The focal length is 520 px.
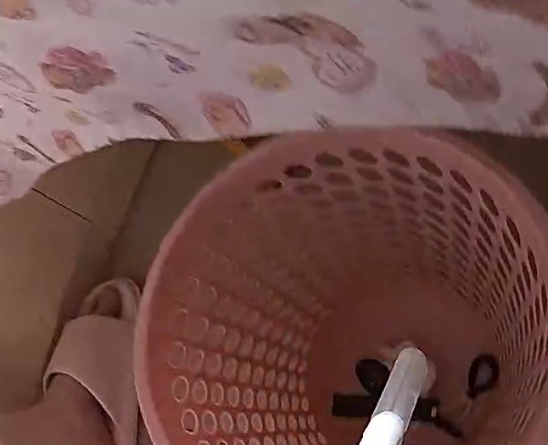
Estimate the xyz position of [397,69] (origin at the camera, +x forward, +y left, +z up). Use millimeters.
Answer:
(154, -36, 48)

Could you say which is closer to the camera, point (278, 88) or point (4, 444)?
point (278, 88)

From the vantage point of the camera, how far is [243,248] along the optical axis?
371 millimetres

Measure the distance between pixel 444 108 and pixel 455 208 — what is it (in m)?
0.18

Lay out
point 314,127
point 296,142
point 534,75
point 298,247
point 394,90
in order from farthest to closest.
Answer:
point 298,247, point 296,142, point 314,127, point 394,90, point 534,75

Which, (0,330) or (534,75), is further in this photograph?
(0,330)

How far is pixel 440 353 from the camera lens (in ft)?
1.43

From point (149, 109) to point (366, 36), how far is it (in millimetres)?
127

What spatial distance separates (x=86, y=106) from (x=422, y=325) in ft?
1.11

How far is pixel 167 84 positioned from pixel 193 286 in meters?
0.17

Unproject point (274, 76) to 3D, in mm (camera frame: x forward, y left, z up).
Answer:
(184, 1, 53)

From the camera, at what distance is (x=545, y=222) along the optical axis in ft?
0.83

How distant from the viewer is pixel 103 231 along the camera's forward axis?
0.61m

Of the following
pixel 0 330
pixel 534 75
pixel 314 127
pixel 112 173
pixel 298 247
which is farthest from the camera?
pixel 112 173

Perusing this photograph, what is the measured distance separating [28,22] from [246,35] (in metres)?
0.08

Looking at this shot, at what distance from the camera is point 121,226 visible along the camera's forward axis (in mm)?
634

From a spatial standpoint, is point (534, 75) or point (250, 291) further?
point (250, 291)

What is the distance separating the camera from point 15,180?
399mm

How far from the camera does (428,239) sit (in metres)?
0.40

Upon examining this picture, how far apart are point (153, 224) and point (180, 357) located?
30.5cm

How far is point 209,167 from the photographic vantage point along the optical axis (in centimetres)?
59.2

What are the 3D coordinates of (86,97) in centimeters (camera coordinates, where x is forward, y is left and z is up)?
(23.2, 8.9, 6.1)

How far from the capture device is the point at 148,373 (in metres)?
0.30
